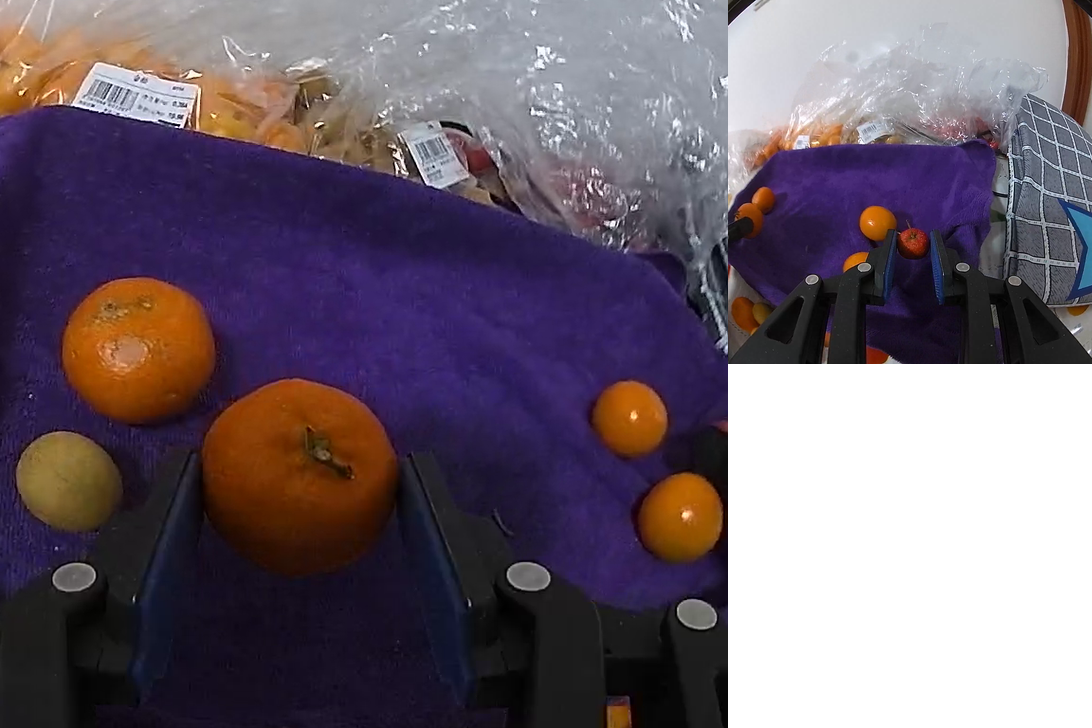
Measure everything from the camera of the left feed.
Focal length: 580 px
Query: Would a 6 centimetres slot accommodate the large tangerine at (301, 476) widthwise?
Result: yes
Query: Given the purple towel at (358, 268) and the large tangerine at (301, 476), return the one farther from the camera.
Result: the purple towel
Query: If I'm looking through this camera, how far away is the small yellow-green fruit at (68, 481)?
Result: approx. 12.0 centimetres
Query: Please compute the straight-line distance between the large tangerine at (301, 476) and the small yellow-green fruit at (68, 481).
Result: approx. 5.5 centimetres
